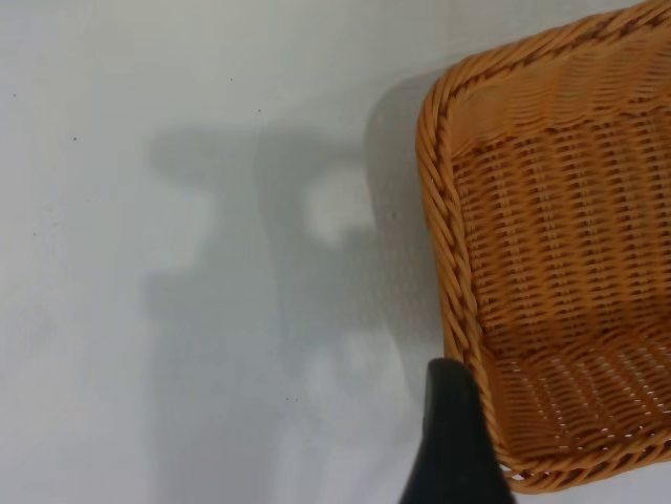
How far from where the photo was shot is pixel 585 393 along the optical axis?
328mm

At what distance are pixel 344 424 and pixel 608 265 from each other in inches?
6.99

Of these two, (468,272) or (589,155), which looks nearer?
(468,272)

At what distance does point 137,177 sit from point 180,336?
9.0 centimetres

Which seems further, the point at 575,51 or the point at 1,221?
the point at 1,221

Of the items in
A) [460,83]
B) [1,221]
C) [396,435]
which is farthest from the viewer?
[396,435]

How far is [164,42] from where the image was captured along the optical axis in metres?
0.346

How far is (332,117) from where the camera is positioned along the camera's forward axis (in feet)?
1.186

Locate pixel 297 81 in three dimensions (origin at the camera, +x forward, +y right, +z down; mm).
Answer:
(357, -25, -99)

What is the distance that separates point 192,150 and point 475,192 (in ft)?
0.519

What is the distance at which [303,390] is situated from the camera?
14.62 inches

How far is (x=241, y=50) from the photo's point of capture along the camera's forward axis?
1.155 ft

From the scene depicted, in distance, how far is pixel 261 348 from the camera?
367mm

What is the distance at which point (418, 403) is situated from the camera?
1.248 feet

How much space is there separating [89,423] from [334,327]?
0.477 feet

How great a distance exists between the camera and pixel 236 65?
352 millimetres

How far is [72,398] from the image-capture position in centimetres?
35.6

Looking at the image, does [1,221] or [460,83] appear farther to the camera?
[1,221]

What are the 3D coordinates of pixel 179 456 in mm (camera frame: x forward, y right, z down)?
(365, -92, 111)

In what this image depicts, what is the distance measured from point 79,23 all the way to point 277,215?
0.143 meters

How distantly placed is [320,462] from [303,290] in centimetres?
10.1

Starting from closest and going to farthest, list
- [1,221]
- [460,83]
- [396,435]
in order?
[460,83] → [1,221] → [396,435]

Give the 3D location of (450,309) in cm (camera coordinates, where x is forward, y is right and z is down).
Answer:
(29.0, 4.9, 2.2)
